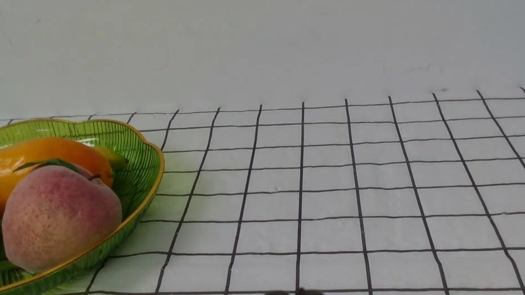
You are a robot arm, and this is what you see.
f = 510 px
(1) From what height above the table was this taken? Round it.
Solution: roughly 0.25 m
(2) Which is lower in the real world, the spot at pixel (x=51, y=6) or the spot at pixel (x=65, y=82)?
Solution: the spot at pixel (x=65, y=82)
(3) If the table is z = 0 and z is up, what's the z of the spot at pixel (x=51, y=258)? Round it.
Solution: roughly 0.03 m
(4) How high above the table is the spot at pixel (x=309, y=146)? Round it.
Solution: roughly 0.00 m
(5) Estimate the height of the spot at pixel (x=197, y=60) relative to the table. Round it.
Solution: roughly 0.06 m
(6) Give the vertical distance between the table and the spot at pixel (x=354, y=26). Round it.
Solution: roughly 0.08 m
